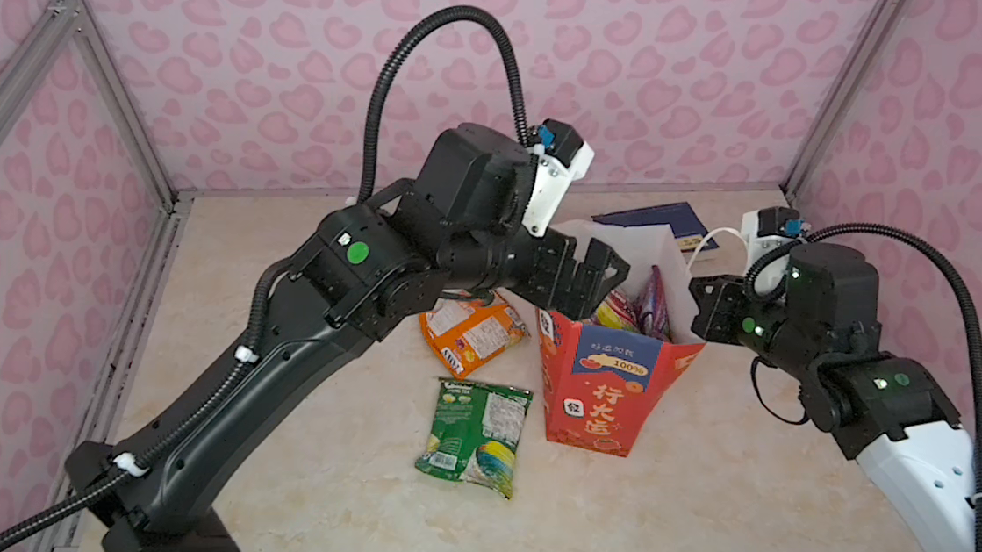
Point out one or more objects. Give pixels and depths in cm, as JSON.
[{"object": "purple snack packet", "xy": [652, 314], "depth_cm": 84.3}]
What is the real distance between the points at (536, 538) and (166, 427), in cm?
57.2
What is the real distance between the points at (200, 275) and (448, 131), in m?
0.799
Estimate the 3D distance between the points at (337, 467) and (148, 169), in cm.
65.1
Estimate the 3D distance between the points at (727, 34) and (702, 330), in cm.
58.3
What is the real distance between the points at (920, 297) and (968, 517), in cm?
63.5
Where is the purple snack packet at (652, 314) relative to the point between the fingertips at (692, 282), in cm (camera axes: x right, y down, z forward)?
-2.3, 4.6, 7.8
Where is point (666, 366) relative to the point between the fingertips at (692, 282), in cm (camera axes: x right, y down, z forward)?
-3.8, 9.4, -2.3
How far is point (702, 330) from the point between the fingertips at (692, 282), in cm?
11.1
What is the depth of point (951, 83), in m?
0.897
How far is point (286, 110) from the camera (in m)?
1.128
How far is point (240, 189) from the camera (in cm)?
124.9
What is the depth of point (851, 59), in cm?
105.0
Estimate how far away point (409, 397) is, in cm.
96.5
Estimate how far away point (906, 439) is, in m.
0.482
